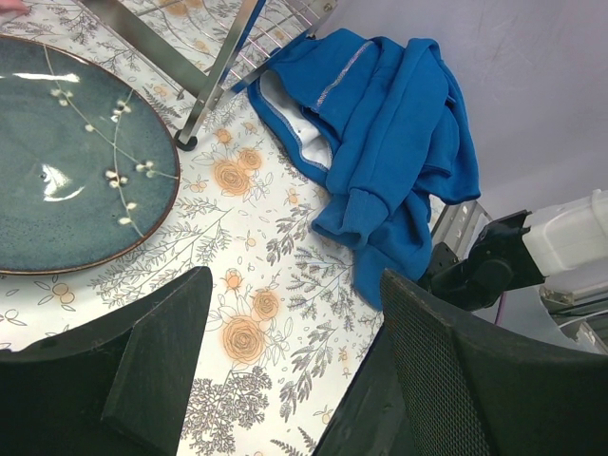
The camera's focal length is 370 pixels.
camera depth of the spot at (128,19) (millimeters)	326
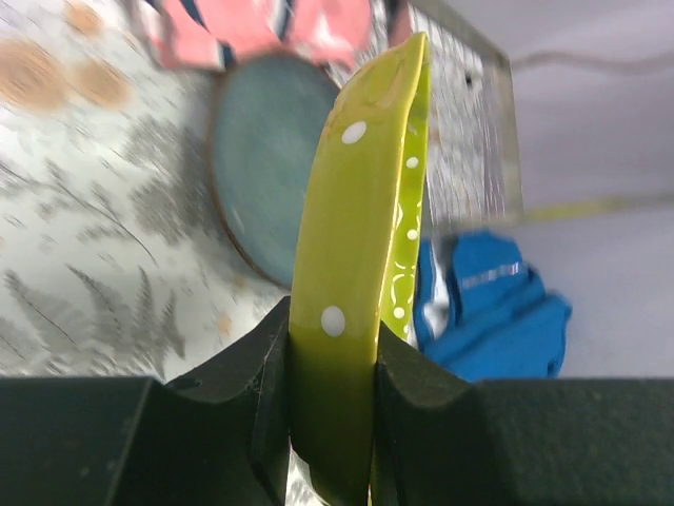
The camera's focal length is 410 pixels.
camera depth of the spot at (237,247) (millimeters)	301
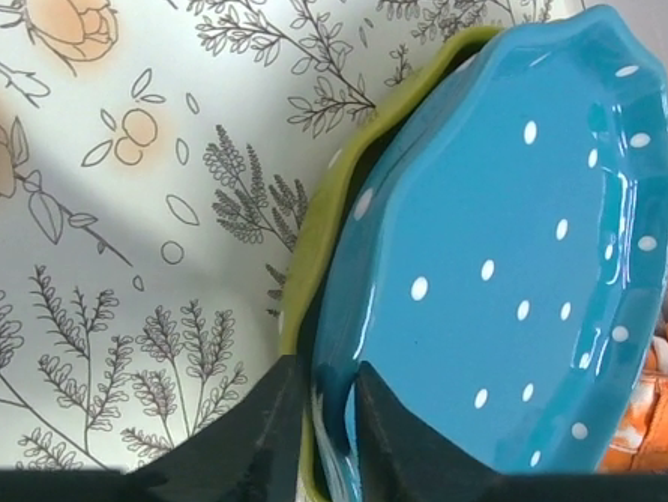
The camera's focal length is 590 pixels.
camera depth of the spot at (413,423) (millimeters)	98
